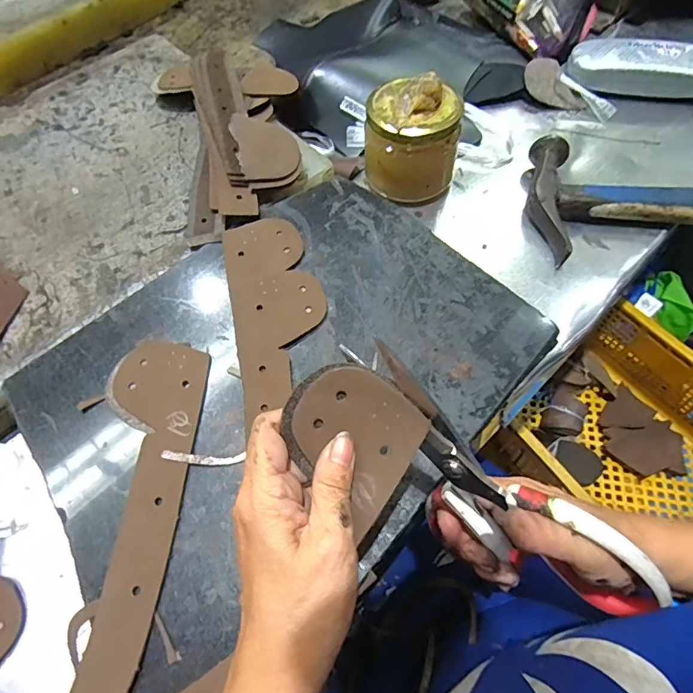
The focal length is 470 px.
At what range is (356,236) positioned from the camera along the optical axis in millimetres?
386

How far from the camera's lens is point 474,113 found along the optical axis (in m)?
0.505

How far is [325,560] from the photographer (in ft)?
0.643

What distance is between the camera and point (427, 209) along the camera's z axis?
0.449 meters

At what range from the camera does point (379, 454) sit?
0.233 meters

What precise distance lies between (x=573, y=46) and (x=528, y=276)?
0.320 metres

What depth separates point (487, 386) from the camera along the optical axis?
1.075 ft

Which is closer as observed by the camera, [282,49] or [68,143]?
[68,143]

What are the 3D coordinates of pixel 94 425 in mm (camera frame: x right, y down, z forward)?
(-169, 53, 313)

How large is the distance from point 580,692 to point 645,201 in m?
0.382

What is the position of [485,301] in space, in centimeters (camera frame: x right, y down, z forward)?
(10.6, -3.4, 35.8)

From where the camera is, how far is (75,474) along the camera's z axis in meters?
0.298

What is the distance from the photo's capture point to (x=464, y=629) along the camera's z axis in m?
0.294

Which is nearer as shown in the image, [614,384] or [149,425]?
[149,425]

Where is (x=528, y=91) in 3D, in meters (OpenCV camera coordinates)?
(0.201, -0.283, 0.517)

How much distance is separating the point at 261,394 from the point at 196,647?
15.0 cm

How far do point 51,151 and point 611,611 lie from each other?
1.878 ft

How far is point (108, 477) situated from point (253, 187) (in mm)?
252

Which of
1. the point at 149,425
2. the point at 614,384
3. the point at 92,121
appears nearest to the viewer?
the point at 149,425

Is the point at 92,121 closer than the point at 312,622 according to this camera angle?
No

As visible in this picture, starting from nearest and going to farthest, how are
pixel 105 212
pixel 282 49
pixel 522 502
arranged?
pixel 522 502 < pixel 105 212 < pixel 282 49

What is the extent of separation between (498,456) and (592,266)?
55.3 centimetres

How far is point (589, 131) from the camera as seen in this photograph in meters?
0.500
